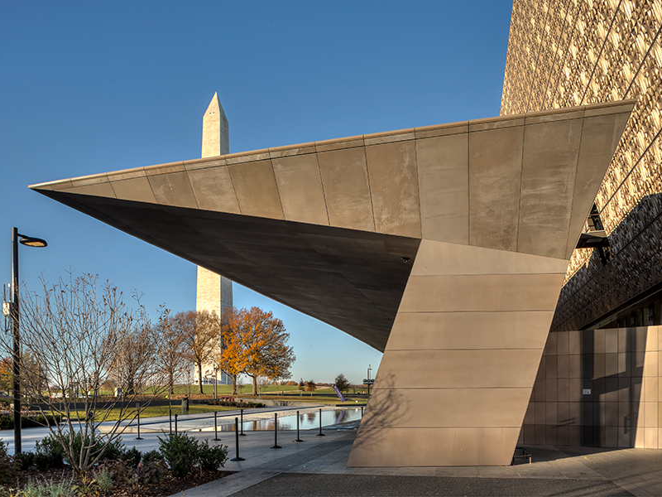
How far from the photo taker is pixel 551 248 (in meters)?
11.5

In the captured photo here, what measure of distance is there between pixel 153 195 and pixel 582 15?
1352 cm

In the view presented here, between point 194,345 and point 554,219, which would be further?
point 194,345

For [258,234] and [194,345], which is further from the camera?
[194,345]

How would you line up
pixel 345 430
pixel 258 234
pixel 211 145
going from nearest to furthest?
pixel 258 234
pixel 345 430
pixel 211 145

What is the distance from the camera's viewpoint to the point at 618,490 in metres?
9.13

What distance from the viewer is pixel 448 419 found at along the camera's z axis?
37.6ft

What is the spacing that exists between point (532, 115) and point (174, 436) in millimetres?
10332

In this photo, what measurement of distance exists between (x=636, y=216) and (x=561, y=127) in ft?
24.3

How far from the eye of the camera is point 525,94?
86.4 ft

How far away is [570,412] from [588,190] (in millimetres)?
8034

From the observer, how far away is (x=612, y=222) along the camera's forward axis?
18112 millimetres

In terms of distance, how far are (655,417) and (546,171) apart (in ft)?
29.6

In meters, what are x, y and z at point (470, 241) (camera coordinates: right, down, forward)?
(3.26, -0.16, 11.72)

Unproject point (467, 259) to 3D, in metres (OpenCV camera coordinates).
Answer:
(3.19, 0.26, 11.77)

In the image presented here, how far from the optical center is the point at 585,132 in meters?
10.6

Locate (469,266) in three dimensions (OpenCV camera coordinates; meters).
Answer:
(3.25, 0.42, 11.76)

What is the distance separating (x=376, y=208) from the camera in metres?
11.6

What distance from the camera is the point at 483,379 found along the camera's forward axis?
37.6 feet

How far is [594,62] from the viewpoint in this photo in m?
15.5

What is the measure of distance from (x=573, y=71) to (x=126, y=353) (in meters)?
16.8

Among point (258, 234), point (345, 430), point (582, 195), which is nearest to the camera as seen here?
point (582, 195)

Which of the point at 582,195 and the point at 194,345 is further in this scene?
the point at 194,345
